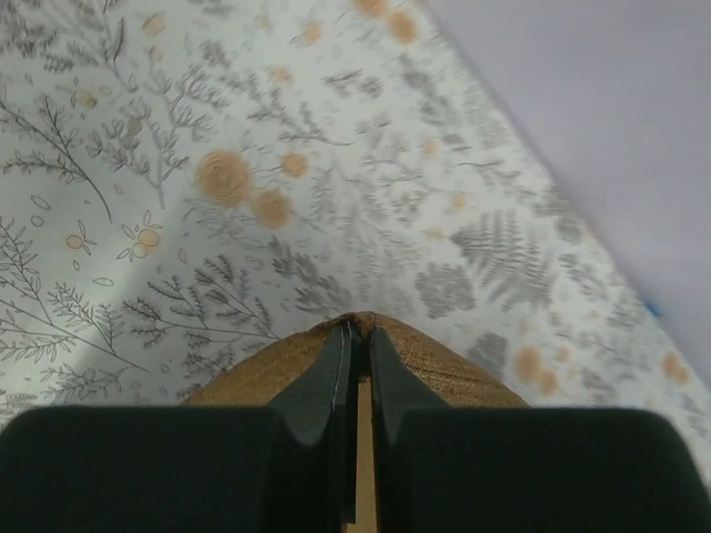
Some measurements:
Q1. camera to the spot at pixel 323,374 distance pls
Answer in cm. Digits only.
A1. 10.0

Q2. camera to the spot at pixel 484,233 distance pls
Answer in cm. Digits only.
A2. 46.6

Q3. camera to the spot at pixel 546,134 distance pls
Answer in cm. Digits only.
A3. 47.2

Q4. camera to the spot at pixel 598,119 distance pls
Answer in cm. Digits only.
A4. 42.2

